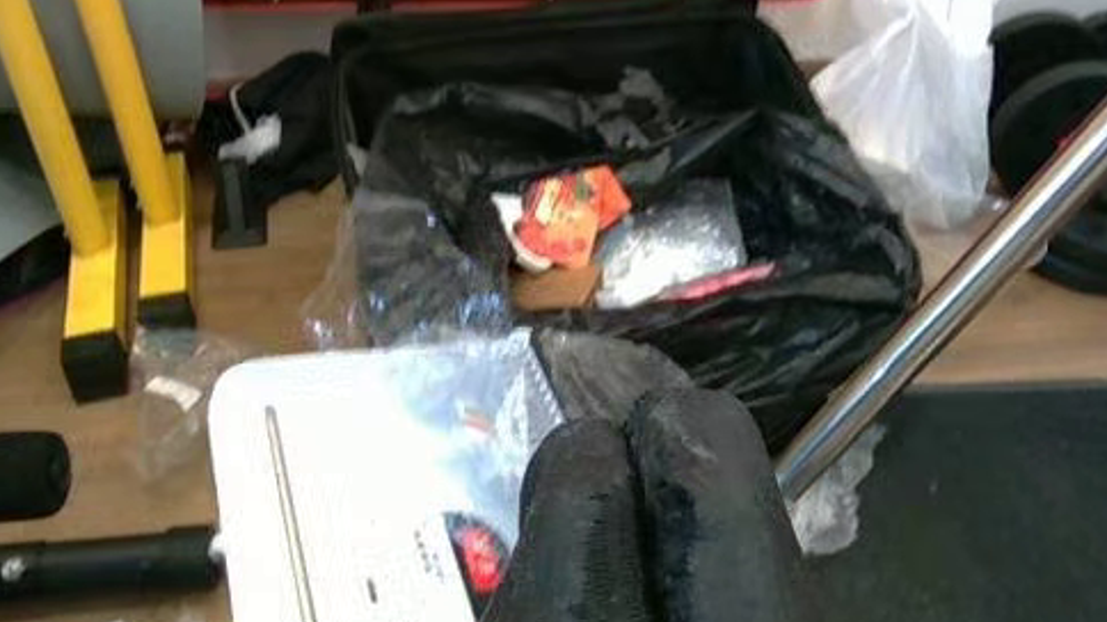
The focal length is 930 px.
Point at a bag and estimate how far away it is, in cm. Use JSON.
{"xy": [671, 90], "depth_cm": 104.5}
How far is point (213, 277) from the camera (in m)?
1.082
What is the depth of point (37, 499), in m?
0.586
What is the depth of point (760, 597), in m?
0.066
